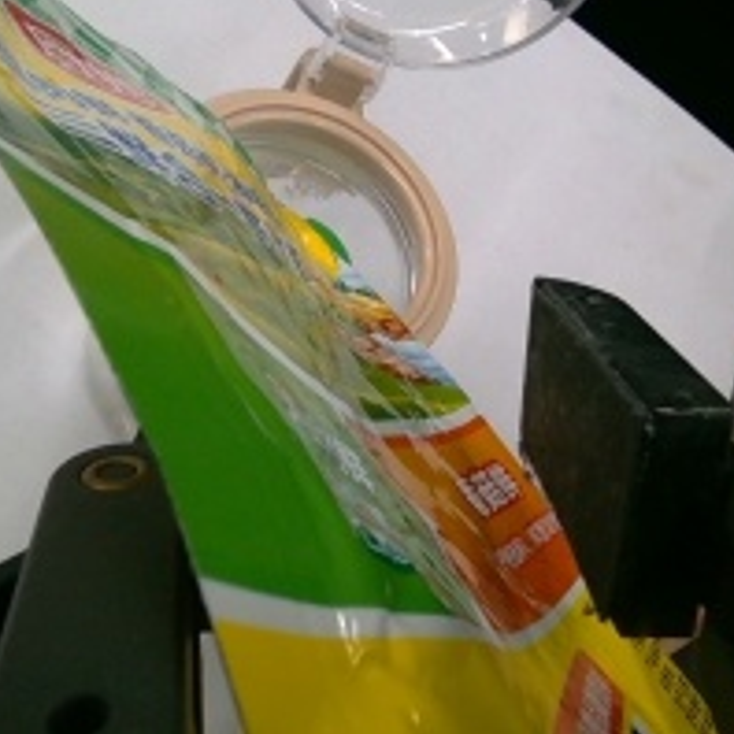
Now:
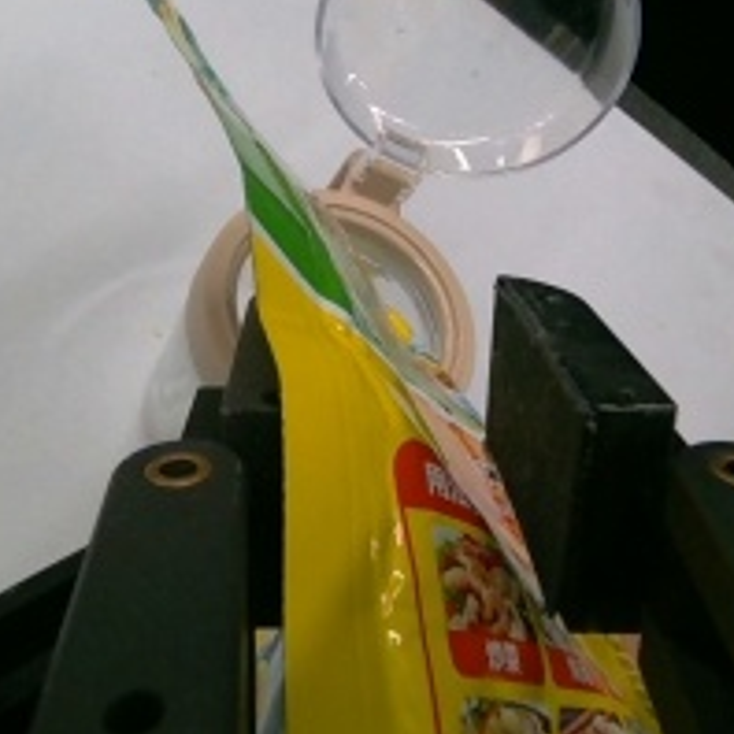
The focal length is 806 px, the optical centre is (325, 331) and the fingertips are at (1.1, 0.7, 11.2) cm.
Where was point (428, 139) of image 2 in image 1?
[393, 28]
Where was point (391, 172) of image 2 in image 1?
[352, 68]
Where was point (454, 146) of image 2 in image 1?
[424, 33]
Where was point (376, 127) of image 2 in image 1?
[333, 14]
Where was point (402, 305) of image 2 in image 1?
[368, 222]
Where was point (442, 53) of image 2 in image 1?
out of view
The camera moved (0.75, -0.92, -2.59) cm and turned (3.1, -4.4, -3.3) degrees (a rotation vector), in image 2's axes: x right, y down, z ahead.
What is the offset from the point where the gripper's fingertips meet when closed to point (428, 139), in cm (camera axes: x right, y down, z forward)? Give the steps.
Match in image 1: (393, 28)
Lens distortion: small
Without the rotation = (393, 28) rotated by (-3.1, 4.4, 3.3) degrees = (470, 80)
Shift in y = 80 - 139 = -59 px
Pixels from centre = 80 - 331 = -251 px
Depth = (focal length * move down - pixels from centre * move ahead) / shift = (806 * (-0.92) - (-251) * (-2.59)) / (-59) = (-741.52 - 650.09) / (-59) = -1391.61 / (-59) = 23.6 cm
Right of the camera = (x - centre x) * depth / focal length = (428 - 325) * 23.6 / 806 = 3.0 cm
Down from the camera = (y - centre y) * depth / focal length = (139 - 331) * 23.6 / 806 = -5.6 cm
From the fingertips = (right, down, depth) - fingertips = (3.0, -5.6, 23.6) - (1.1, 0.7, 11.2) = (1.9, -6.3, 12.4) cm
Between the fingers? no
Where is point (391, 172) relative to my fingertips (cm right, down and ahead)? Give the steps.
Match in image 1: (352, 68)
Lens distortion: small
Without the rotation = (352, 68) rotated by (-3.1, 4.4, 3.3) degrees = (427, 118)
Shift in y = 118 - 172 = -54 px
Pixels from centre = 118 - 331 = -213 px
Depth = (focal length * move down - pixels from centre * move ahead) / shift = (806 * (-0.92) - (-213) * (-2.59)) / (-54) = (-741.52 - 551.67) / (-54) = -1293.19 / (-54) = 23.9 cm
Right of the camera = (x - centre x) * depth / focal length = (391 - 325) * 23.9 / 806 = 2.0 cm
Down from the camera = (y - centre y) * depth / focal length = (172 - 331) * 23.9 / 806 = -4.7 cm
From the fingertips = (right, down, depth) - fingertips = (2.0, -4.7, 23.9) - (1.1, 0.7, 11.2) = (0.9, -5.4, 12.7) cm
Between the fingers? no
